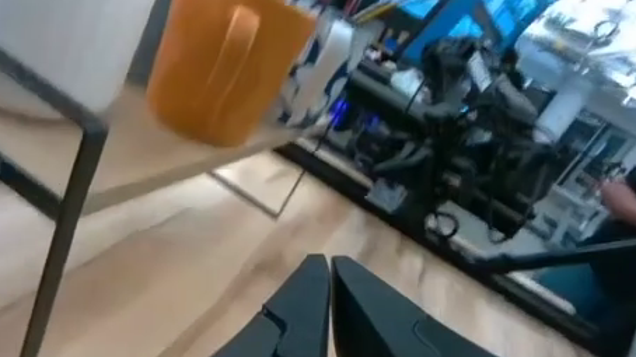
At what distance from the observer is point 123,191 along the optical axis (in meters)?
0.20

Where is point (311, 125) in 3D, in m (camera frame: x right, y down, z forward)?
(-0.006, -0.047, 0.407)

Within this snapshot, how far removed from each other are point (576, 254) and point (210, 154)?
0.66 meters

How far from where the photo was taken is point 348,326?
0.277ft

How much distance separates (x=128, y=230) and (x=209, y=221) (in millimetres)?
77

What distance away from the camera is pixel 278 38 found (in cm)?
25.4

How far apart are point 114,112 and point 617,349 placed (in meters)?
0.74

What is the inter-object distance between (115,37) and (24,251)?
0.542 ft

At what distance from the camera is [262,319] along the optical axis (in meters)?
0.07

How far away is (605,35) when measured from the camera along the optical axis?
343.9 cm

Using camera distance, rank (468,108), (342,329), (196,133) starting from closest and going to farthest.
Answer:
(342,329) < (196,133) < (468,108)

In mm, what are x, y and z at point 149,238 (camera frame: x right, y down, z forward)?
(-131, 47, 341)

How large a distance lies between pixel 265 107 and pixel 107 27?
112mm

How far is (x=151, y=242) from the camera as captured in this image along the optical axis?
0.34 meters

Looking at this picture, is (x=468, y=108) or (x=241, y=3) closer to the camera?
(x=241, y=3)

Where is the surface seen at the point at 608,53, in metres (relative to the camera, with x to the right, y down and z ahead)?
(2.101, -0.901, 3.440)

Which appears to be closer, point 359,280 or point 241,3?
point 359,280

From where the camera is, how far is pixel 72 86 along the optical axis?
0.20 metres

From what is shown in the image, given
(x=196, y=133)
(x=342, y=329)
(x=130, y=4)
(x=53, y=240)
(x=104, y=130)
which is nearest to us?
(x=342, y=329)

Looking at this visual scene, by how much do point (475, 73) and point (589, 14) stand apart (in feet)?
11.45

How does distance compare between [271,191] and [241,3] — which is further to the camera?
[271,191]

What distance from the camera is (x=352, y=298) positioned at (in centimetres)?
8.2

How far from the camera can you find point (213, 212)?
0.41 m
